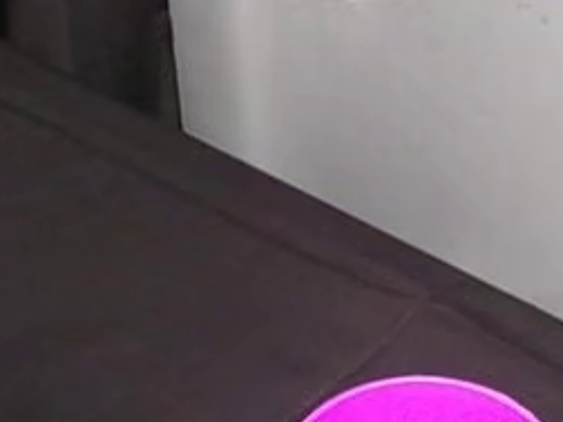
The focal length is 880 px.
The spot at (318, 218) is 0.0 centimeters above the table.
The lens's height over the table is 29.1 centimeters.
